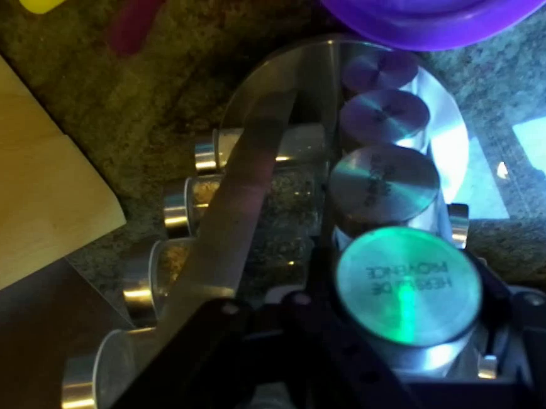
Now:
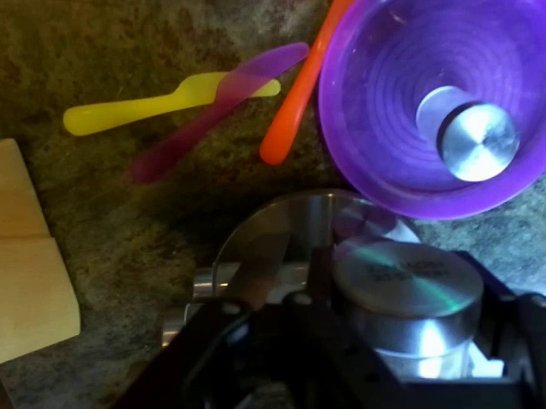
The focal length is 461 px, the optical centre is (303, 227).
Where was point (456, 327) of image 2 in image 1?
moved
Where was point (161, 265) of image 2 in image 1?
[179, 141]
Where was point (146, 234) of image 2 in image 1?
[153, 112]
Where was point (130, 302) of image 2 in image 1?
[162, 184]
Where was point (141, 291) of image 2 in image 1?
[169, 171]
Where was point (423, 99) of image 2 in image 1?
out of view
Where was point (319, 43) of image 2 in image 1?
out of view
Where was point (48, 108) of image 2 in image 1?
out of view
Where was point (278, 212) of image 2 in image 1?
[278, 54]
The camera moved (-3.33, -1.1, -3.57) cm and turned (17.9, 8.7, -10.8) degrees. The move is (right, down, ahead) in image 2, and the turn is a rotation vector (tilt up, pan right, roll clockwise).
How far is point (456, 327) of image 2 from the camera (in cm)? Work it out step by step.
In image 1: it moved, so can't triangulate
Depth by eye: about 12.9 cm
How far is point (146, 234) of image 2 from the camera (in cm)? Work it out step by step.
In image 1: (153, 112)
Lens distortion: small
Without the rotation = (153, 112) rotated by (-17.9, -8.7, 10.8) degrees = (90, 222)
Parallax in x = 90 - 146 = -56 px
Pixels from centre = 90 - 303 = -213 px
Depth = (focal length * move right - pixels from centre * move ahead) / parallax = (461 * (-3.33) - (-213) * (-3.57)) / (-56) = (-1535.13 - 760.41) / (-56) = -2295.54 / (-56) = 41.0 cm
